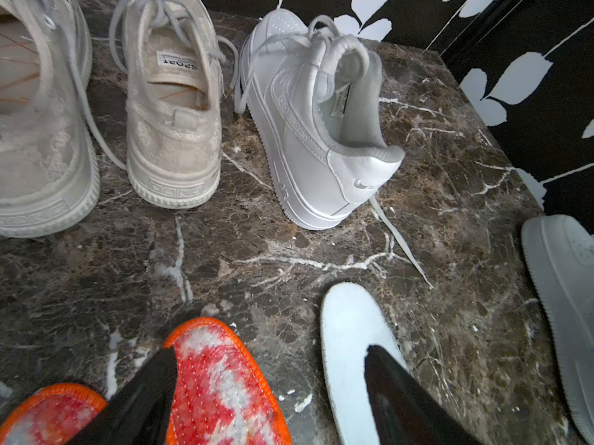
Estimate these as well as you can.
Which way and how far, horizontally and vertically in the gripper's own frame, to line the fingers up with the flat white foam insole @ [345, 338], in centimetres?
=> It's 7.0 cm right and 10.4 cm down in the gripper's frame.
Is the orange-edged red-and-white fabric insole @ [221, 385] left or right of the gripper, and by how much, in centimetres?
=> Approximately 3.3 cm left.
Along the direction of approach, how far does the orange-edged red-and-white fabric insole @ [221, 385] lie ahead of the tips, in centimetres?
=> Estimated 4.8 cm.
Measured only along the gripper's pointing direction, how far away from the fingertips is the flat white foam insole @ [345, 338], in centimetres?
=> Roughly 9.0 cm ahead of the tips.
